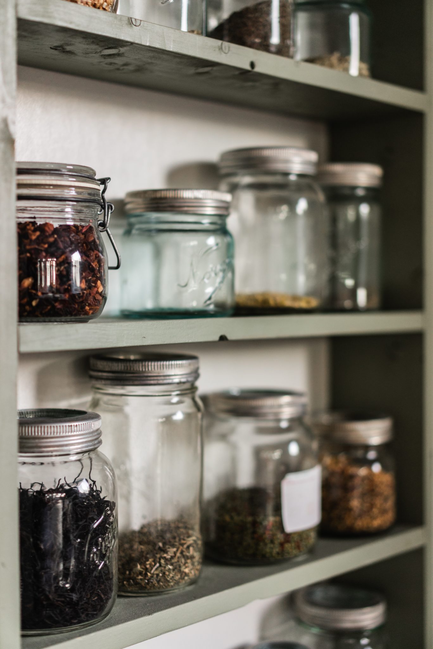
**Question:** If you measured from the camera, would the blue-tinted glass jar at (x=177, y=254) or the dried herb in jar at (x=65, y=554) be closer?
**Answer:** The dried herb in jar

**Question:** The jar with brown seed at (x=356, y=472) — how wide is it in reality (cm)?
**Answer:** 6.5cm

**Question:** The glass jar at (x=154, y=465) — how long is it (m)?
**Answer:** 0.186m

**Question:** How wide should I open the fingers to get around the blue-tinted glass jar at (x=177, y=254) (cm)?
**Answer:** 8.7cm

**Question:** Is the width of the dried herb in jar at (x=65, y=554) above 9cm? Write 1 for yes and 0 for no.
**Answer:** 0

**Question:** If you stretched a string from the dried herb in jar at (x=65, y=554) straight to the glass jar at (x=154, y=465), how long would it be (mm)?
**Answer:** 139mm

